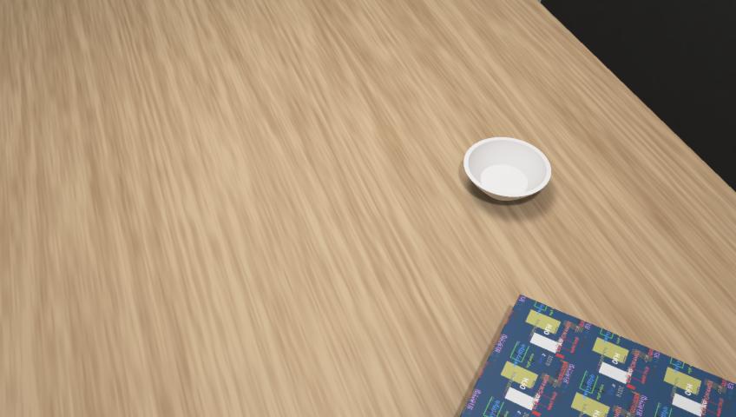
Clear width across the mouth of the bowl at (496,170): 7.9 cm
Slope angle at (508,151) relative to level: 53°
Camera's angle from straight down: 43°
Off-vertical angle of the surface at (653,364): 90°
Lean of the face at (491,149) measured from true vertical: 36°
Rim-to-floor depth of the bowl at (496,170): 2.1 cm
